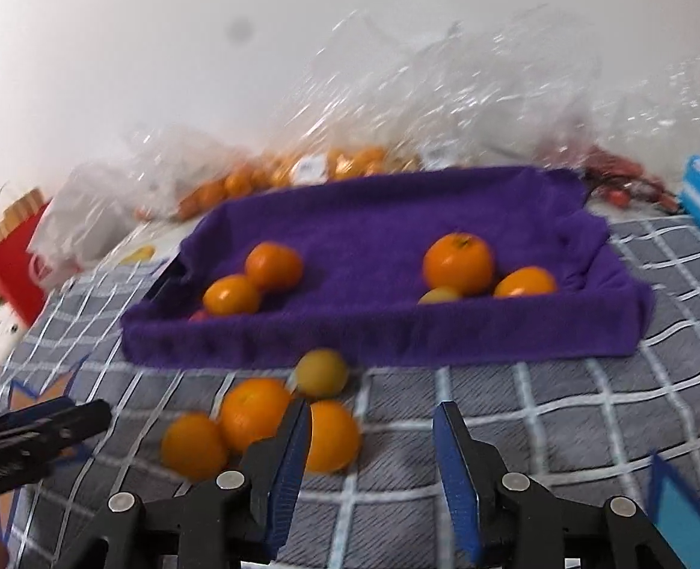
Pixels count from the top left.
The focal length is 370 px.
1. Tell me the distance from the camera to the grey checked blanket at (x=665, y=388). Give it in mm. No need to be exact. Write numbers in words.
one hundred thirty-seven millimetres
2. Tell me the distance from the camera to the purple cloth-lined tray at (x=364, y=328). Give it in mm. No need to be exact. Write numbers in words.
one hundred ninety millimetres
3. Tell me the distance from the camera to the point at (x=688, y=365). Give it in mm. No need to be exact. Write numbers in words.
one hundred thirty-eight millimetres
